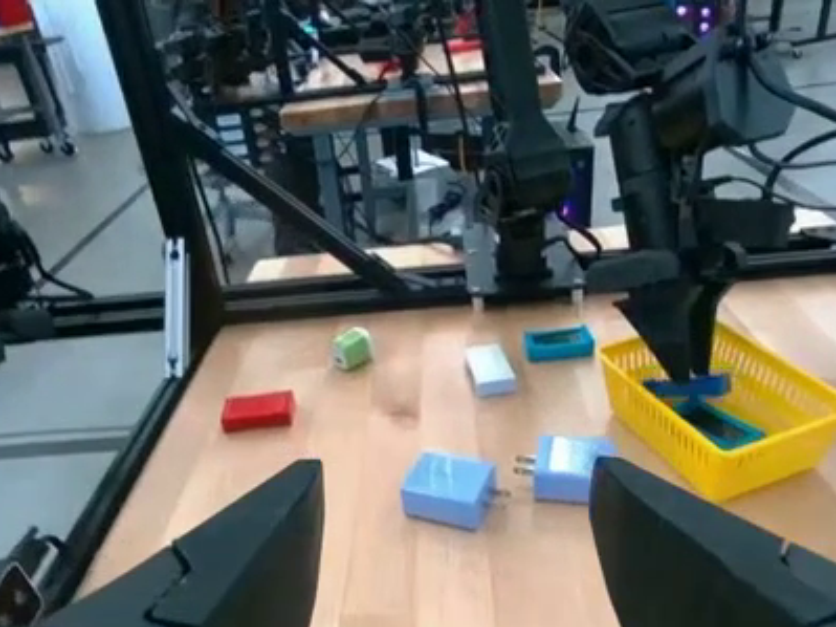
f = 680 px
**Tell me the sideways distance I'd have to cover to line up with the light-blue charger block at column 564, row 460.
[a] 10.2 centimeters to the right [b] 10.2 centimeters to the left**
a

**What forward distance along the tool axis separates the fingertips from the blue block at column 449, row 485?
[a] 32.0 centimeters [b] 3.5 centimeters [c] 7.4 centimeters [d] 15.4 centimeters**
a

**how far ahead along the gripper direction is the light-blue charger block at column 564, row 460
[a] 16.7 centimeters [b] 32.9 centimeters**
b

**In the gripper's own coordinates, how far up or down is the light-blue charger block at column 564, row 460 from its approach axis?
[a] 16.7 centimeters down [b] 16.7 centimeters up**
a

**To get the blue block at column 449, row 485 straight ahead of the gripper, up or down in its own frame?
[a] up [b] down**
b

